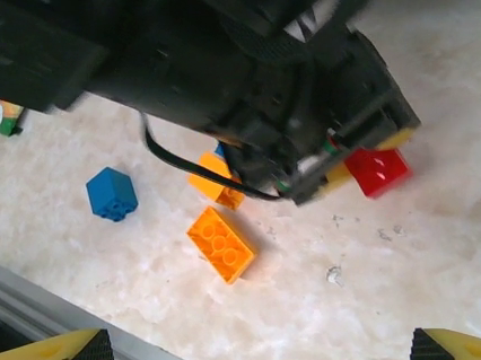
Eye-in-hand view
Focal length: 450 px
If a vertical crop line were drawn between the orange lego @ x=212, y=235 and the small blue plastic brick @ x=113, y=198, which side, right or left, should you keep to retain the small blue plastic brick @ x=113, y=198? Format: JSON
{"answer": "left"}
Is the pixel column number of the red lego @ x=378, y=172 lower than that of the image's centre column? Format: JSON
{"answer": "no"}
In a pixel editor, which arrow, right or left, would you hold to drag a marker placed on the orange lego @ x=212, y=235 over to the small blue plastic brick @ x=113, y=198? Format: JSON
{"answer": "left"}
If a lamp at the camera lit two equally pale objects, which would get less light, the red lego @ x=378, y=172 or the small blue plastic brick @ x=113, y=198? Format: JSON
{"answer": "the small blue plastic brick"}
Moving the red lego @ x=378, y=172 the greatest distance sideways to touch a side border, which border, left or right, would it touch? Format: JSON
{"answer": "left"}
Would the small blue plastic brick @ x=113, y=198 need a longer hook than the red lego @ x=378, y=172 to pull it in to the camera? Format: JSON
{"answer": "yes"}
